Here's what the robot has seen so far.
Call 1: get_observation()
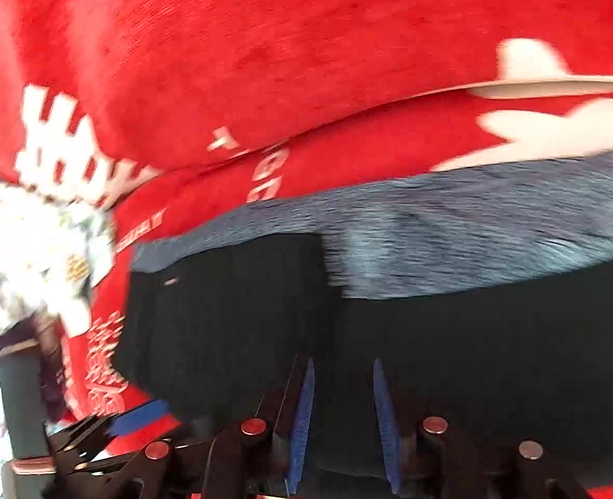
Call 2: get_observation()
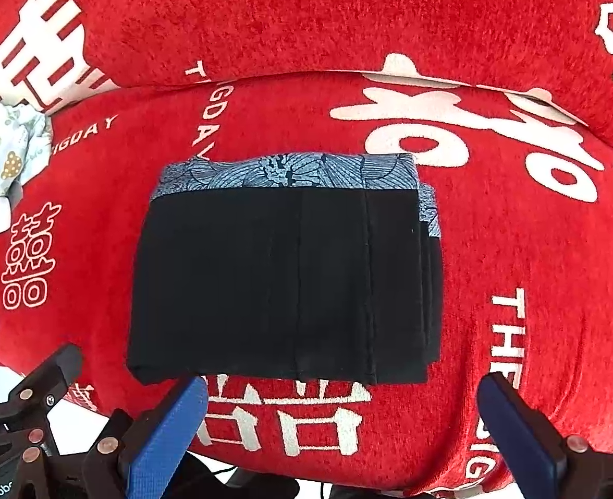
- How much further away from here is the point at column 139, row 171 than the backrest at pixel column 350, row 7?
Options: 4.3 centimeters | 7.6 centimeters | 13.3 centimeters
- 13.3 centimeters
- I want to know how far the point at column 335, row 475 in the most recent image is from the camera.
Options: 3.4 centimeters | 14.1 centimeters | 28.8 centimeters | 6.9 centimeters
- 28.8 centimeters
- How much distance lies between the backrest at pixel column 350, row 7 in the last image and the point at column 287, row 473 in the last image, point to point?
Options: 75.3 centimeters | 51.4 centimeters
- 51.4 centimeters
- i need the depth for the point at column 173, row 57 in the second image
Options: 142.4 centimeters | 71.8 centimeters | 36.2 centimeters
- 36.2 centimeters
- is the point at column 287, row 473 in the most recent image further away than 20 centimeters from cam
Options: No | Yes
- Yes
